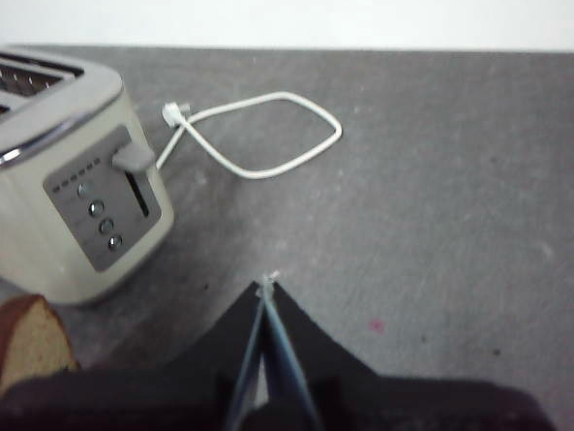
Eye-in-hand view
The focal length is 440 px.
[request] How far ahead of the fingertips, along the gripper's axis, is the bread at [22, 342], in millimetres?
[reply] About 66 millimetres
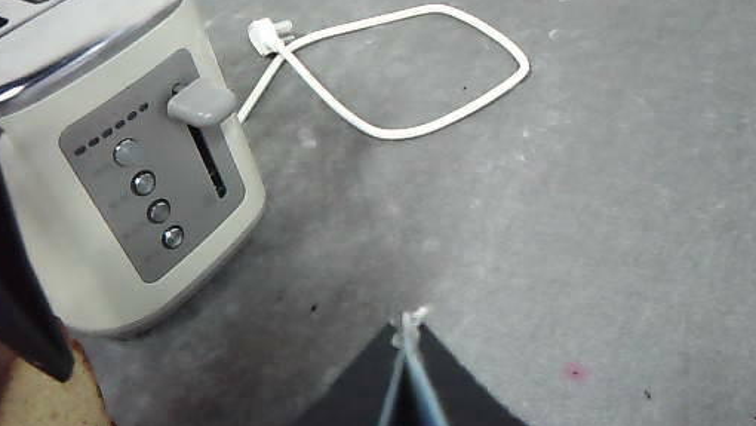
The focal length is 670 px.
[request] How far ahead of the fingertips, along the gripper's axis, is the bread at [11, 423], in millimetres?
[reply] About 69 millimetres
